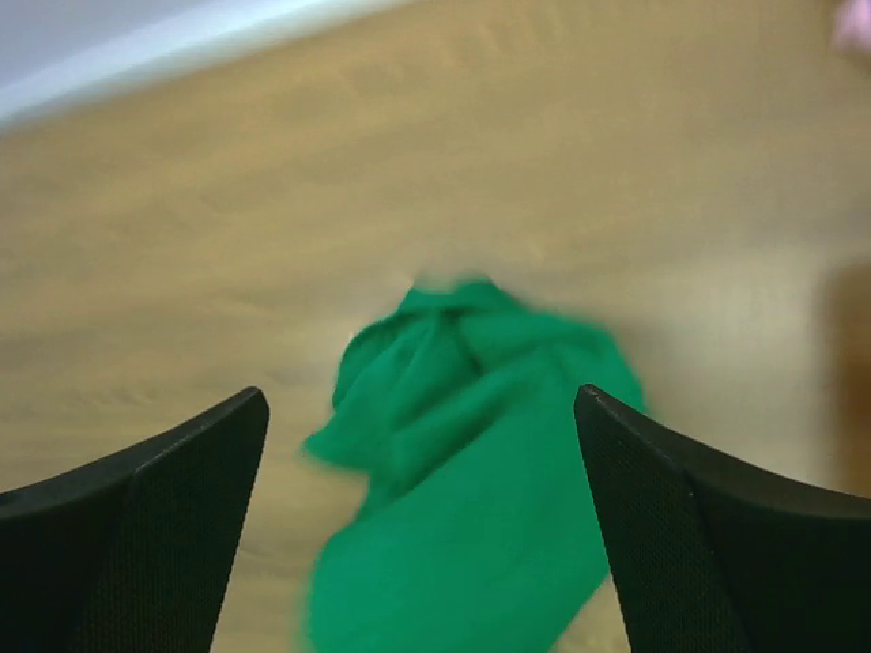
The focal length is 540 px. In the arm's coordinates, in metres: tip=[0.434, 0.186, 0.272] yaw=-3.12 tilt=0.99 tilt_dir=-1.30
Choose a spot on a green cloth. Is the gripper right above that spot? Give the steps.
Green cloth: pixel (470, 551)
Spot straight below the gripper: (548, 382)
Offset right in the picture ≈ -0.053 m
Offset up in the picture ≈ -0.114 m
Picture right, in the arm's axes = (cos(yaw), sin(yaw)) = (cos(-3.12), sin(-3.12)) = (-1.000, -0.022)
Picture up, in the arm's axes = (-sin(yaw), cos(yaw)) = (0.022, -1.000)
Move = offset right · picture right + offset up · picture up = -0.053 · (-1.000, -0.022) + (-0.114) · (0.022, -1.000) = (0.050, 0.115) m
New position = tip + move = (0.434, 0.186) + (0.050, 0.115) = (0.484, 0.301) m
Distance to move = √(0.050² + 0.115²) = 0.125 m
Lined up (within 0.02 m)? 0.125 ≥ 0.02, so no
